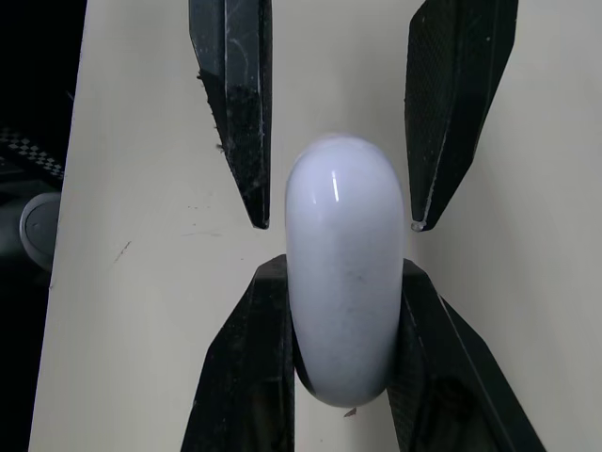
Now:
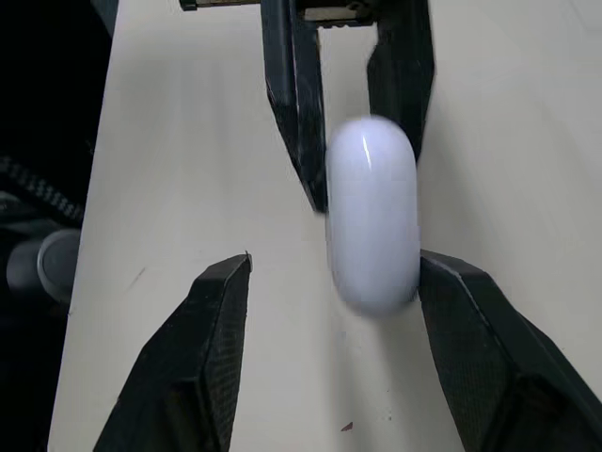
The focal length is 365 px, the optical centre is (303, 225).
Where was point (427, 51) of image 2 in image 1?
moved
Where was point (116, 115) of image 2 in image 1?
[90, 65]
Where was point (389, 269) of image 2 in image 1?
moved
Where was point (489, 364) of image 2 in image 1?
on the gripper
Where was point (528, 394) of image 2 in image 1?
on the gripper
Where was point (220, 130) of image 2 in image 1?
hidden
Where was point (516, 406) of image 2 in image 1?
on the gripper
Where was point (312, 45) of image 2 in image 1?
moved
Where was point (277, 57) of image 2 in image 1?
moved
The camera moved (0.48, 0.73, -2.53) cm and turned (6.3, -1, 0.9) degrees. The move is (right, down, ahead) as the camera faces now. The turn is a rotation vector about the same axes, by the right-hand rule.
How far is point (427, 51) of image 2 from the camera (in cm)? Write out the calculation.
Same point in image 1: it moved, so can't triangulate
Depth ≈ 10.4 cm
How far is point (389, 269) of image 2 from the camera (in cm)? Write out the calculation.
Same point in image 1: it moved, so can't triangulate
Depth ≈ 8.7 cm
